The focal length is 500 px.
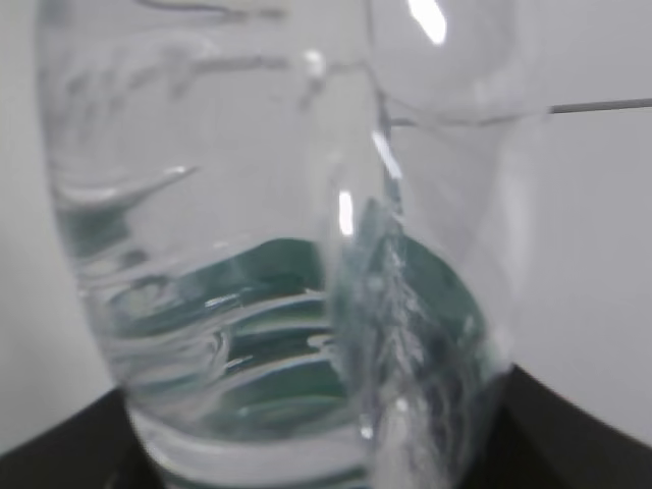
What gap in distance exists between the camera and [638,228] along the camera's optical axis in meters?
0.254

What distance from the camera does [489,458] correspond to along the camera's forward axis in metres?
0.075

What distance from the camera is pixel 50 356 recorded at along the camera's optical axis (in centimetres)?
22.0

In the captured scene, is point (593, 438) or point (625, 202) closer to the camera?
point (593, 438)

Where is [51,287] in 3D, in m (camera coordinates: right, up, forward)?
(-0.122, -0.027, 0.223)

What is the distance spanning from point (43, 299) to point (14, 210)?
0.040m

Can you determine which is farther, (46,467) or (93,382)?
(93,382)

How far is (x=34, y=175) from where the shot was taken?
0.716 feet

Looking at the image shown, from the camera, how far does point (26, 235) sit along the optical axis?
21.1cm

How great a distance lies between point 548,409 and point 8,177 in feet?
0.698

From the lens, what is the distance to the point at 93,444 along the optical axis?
0.067 m

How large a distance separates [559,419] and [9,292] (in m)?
0.205

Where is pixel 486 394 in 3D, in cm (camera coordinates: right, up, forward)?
(2.5, -2.7, 7.9)

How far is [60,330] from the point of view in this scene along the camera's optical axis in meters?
0.227

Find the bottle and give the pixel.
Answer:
[274,265]

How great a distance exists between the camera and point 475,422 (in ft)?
0.266

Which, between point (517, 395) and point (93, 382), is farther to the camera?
point (93, 382)
